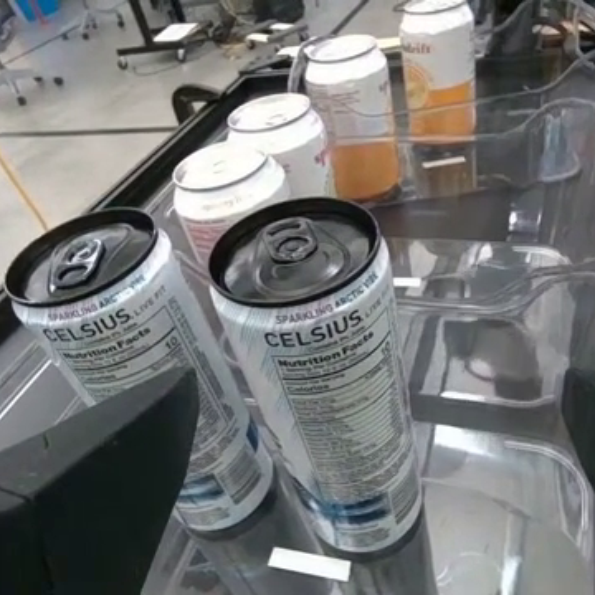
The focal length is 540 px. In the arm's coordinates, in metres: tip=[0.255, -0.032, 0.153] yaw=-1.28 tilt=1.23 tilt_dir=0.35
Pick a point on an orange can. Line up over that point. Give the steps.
Orange can: pixel (437, 27)
Where the gripper would land: below the picture
Offset right in the picture ~ 0.063 m
Offset up in the picture ~ 0.386 m
Picture right, in the arm's axes = (cos(yaw), sin(yaw)) = (cos(-1.28), sin(-1.28)) = (0.287, -0.958)
Picture up, in the arm's axes = (-sin(yaw), cos(yaw)) = (0.958, 0.287)
Move = offset right * picture right + offset up * picture up = 0.063 * (0.287, -0.958) + 0.386 * (0.958, 0.287) = (0.388, 0.050) m
Goal = tip + move = (0.255, -0.032) + (0.388, 0.050) = (0.643, 0.018) m
Distance to move = sqrt(0.388**2 + 0.050**2) = 0.391 m
Lined up already (within 0.02 m)? 0.391 >= 0.02, so no
